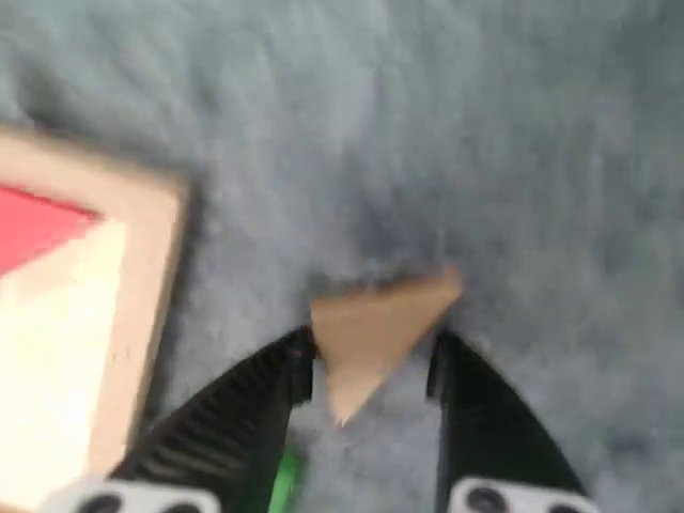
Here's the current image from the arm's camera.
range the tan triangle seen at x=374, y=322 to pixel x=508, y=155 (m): 0.045
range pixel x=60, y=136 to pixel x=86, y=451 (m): 0.087
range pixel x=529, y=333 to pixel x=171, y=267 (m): 0.085
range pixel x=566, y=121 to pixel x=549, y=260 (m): 0.031
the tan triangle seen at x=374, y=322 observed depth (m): 0.108
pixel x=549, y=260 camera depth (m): 0.110
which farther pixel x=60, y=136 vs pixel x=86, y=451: pixel x=86, y=451
